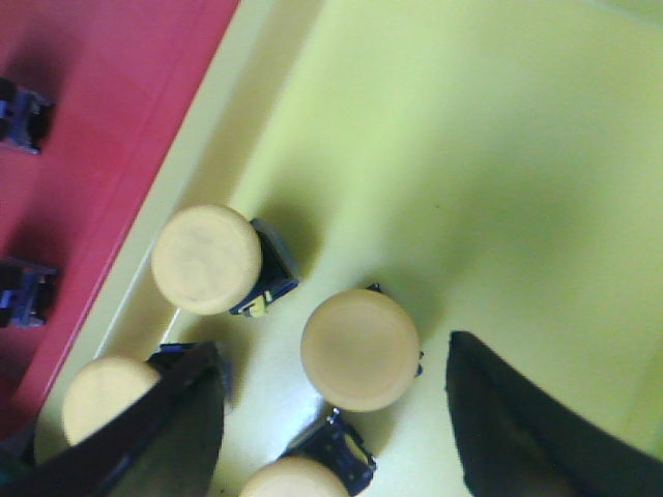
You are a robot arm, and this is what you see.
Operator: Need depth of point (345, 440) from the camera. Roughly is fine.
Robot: Around 19 cm.
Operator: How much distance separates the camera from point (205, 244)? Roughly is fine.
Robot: Around 17 cm.
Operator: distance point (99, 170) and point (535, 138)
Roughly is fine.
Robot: Around 21 cm.
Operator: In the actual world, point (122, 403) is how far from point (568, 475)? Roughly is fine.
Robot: Around 15 cm.
